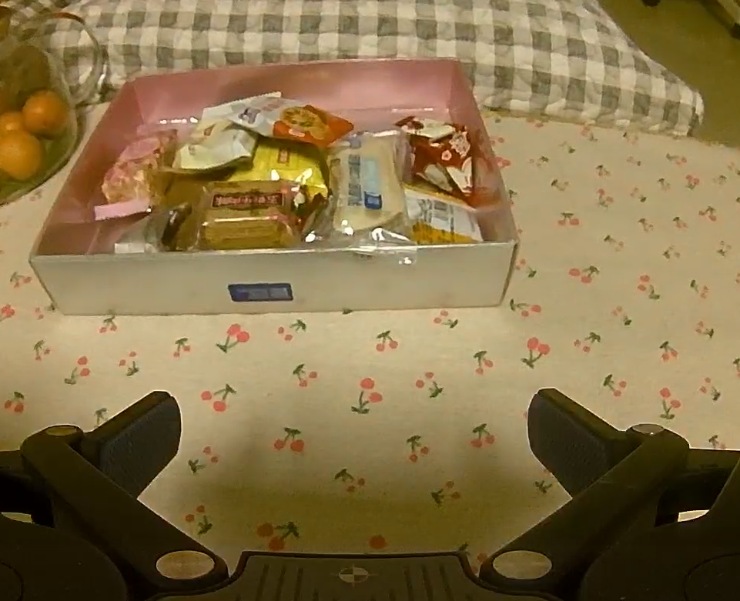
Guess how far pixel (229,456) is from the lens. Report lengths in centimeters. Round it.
25 centimeters
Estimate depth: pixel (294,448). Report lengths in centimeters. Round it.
25 centimeters
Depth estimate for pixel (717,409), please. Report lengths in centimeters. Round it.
26 centimeters
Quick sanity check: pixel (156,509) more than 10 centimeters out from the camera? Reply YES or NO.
YES
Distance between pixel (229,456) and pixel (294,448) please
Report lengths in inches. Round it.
1 inch
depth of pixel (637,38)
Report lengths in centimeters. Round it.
134 centimeters
